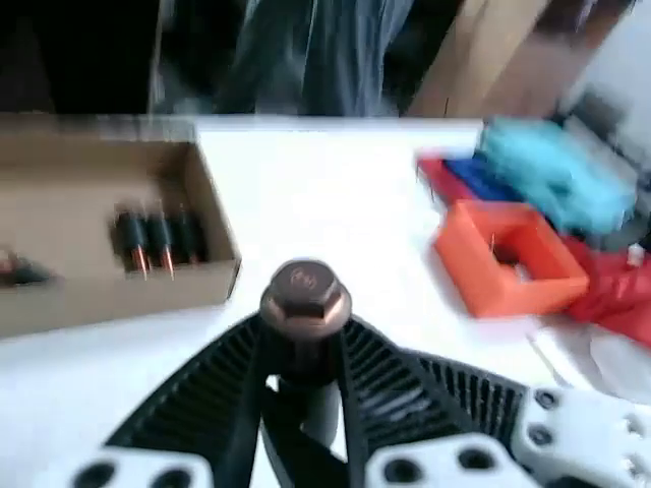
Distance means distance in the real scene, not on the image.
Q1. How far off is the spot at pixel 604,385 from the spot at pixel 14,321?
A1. 44.2 cm

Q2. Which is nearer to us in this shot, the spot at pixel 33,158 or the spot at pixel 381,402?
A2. the spot at pixel 381,402

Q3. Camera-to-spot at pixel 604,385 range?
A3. 39.4 cm

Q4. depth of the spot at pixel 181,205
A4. 37.7 cm

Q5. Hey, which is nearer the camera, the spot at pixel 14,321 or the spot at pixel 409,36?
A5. the spot at pixel 14,321

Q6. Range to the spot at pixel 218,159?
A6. 43.4 cm

